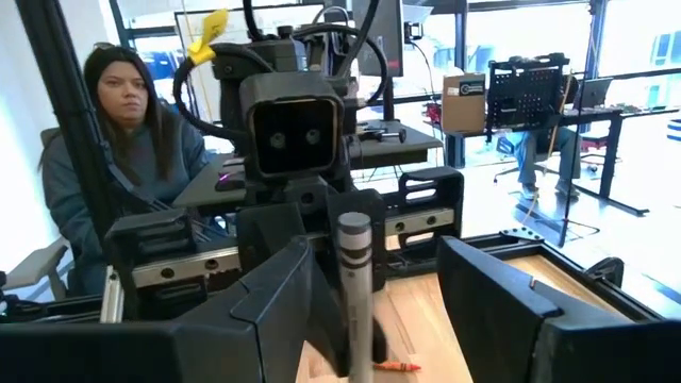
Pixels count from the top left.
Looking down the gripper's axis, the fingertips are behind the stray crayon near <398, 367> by 23.4 centimeters.
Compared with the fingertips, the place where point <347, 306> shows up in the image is lower.
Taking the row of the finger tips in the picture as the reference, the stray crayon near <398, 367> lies below it.
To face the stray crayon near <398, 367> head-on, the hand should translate 5.4 centimeters right and 30.7 centimeters down.
